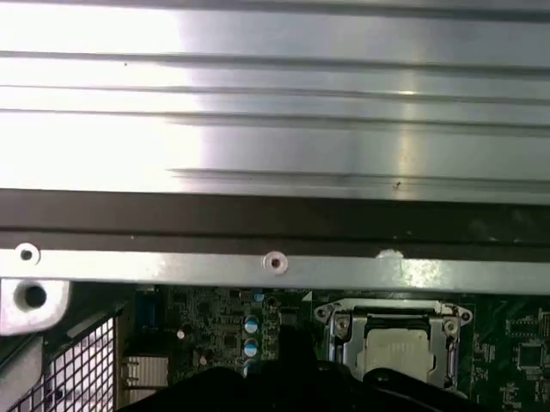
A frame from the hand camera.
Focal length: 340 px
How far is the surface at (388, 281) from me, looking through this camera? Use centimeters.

It's 6.9 centimeters away.

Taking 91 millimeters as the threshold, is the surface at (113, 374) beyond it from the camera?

Yes.

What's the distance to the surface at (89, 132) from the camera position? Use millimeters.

Approximately 66 millimeters.

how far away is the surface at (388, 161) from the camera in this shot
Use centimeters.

Its depth is about 6.7 centimeters.

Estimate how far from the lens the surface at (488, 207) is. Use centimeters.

Its depth is about 6.7 centimeters.

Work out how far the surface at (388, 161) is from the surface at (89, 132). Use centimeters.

Best guess: 5.9 centimeters.

